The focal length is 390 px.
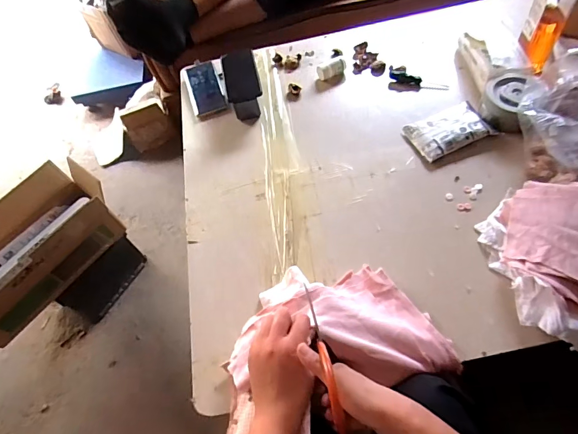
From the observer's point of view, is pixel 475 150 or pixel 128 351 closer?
pixel 475 150

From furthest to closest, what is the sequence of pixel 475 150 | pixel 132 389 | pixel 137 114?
1. pixel 137 114
2. pixel 132 389
3. pixel 475 150

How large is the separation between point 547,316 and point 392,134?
1.310 ft

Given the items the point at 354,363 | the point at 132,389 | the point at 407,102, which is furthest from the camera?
the point at 132,389

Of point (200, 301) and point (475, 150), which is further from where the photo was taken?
point (475, 150)

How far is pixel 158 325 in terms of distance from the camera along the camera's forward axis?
42.67 inches

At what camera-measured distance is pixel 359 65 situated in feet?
2.787

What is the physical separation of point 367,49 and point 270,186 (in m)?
0.411

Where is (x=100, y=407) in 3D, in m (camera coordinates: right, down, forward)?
(-0.478, 0.482, 0.994)

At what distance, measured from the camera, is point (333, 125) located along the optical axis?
30.71 inches

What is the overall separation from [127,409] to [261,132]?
76.4 centimetres

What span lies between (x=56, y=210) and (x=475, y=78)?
1010 mm

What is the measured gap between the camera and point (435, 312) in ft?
1.886

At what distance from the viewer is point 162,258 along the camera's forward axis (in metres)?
1.192

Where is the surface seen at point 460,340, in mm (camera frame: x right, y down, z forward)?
(240, 173, 547)

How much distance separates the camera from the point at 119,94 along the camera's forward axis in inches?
57.50

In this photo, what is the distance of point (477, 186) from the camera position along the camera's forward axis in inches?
26.12

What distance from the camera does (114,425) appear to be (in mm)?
966

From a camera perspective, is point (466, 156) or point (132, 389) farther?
point (132, 389)

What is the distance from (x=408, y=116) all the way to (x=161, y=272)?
82.1 cm

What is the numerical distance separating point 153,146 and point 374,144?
0.934 metres

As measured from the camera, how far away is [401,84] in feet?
2.682

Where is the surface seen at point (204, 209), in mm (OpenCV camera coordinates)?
(-155, -14, 718)
